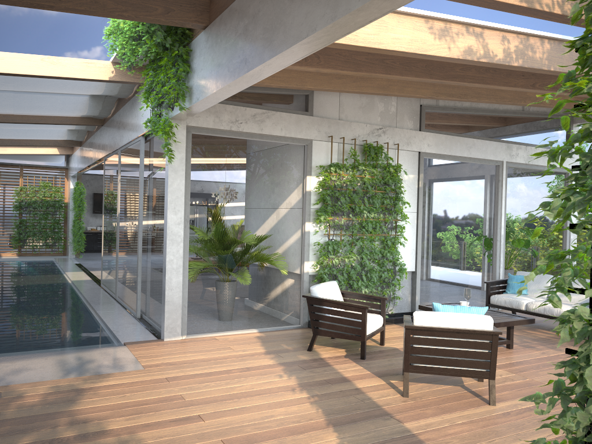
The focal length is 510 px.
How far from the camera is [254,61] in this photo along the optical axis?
4015mm

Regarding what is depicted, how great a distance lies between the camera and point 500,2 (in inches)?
152

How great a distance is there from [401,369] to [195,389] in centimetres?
213

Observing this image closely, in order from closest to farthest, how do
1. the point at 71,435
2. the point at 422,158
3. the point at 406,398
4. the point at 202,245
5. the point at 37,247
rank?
the point at 71,435 → the point at 406,398 → the point at 202,245 → the point at 422,158 → the point at 37,247

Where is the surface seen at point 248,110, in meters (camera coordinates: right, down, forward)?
(-0.63, -1.47, 6.72)

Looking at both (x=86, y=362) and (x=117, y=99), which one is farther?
(x=117, y=99)

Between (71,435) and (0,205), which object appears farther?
(0,205)

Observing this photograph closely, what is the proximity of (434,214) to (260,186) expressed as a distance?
124 inches

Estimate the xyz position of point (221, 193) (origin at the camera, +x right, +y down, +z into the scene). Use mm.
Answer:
(-960, -362, 6628)

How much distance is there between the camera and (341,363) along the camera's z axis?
18.0 ft

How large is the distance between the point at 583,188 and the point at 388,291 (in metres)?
6.46

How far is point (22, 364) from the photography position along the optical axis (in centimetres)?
517

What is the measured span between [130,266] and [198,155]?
268 centimetres

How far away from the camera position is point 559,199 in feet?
5.78

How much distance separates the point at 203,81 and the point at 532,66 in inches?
151

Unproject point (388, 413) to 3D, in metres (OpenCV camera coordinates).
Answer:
(0.74, 1.54, 4.12)

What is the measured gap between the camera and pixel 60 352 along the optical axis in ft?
18.5

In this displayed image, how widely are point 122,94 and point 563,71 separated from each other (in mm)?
6460

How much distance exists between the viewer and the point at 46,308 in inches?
338

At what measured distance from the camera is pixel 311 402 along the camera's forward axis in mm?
4321

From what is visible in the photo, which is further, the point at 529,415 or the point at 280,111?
the point at 280,111

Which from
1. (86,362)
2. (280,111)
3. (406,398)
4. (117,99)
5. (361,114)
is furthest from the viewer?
(117,99)

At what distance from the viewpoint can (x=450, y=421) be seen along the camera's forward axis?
13.1ft
